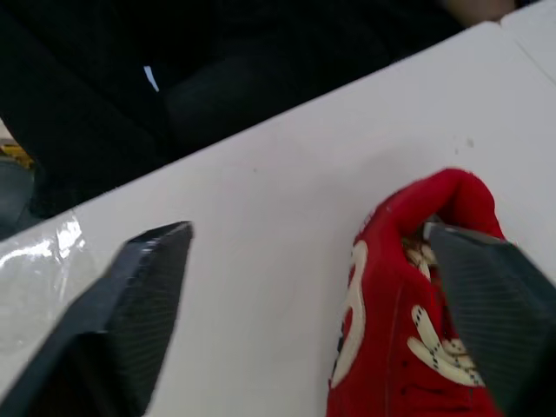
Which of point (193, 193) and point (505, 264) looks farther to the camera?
point (193, 193)

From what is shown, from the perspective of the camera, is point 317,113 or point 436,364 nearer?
point 436,364

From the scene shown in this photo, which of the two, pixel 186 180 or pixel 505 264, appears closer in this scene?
pixel 505 264

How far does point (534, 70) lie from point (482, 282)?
264 millimetres

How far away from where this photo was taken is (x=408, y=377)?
0.410 ft

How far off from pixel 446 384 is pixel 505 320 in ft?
0.235

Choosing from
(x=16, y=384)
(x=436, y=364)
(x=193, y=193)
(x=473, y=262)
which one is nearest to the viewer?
(x=16, y=384)

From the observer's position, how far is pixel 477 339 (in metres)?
0.076

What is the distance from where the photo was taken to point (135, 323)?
0.211ft

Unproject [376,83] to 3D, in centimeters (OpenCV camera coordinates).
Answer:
(7.0, -8.9, 24.3)

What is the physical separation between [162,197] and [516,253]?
0.564 ft

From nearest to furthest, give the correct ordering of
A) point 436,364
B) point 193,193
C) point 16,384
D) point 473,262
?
point 16,384 < point 473,262 < point 436,364 < point 193,193

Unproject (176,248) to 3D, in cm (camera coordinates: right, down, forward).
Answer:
(-2.6, 1.0, 8.7)

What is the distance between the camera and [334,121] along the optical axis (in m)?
0.227

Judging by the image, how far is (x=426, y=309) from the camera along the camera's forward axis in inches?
4.58

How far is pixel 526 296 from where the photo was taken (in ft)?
0.207

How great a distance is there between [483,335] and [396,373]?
0.062 metres

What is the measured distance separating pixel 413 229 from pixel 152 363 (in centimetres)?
10.7

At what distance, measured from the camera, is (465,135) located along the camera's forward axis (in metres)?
0.229

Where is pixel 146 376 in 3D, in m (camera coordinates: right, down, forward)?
(-0.027, 0.034, 0.068)

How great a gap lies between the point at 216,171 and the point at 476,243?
0.506ft

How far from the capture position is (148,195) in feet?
0.643

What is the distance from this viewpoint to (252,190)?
203 millimetres
